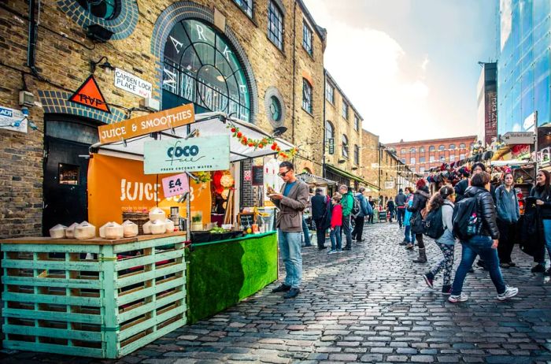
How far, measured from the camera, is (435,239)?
215 inches

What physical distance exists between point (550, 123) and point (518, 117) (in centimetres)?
624

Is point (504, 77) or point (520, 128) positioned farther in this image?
point (504, 77)

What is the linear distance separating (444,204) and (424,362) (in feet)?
9.85

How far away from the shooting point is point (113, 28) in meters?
7.48

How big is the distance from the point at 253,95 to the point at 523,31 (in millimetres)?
14601

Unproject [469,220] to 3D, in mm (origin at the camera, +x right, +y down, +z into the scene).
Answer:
(2366, 466, 4625)

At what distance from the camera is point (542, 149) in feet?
47.8

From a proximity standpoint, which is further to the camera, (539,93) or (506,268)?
(539,93)

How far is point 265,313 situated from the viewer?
4.55m

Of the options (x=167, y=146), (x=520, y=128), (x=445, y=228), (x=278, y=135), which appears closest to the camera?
(x=167, y=146)

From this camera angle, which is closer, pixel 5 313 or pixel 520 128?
pixel 5 313

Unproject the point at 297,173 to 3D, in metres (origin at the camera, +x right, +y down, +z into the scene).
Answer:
(0.95, -0.36, 16.67)

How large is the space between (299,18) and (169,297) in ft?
53.8

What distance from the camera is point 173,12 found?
933 cm

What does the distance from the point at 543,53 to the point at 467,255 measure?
15.2 metres

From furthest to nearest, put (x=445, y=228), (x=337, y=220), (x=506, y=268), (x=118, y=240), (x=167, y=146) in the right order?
(x=337, y=220) → (x=506, y=268) → (x=445, y=228) → (x=167, y=146) → (x=118, y=240)

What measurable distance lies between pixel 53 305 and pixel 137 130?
2191mm

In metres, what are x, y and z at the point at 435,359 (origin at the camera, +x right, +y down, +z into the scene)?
(1.30, 1.45, 3.09)

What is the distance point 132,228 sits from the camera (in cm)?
369

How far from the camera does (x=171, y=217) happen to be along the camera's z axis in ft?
18.1

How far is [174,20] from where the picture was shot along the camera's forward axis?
369 inches

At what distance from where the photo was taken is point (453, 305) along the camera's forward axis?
15.4 ft
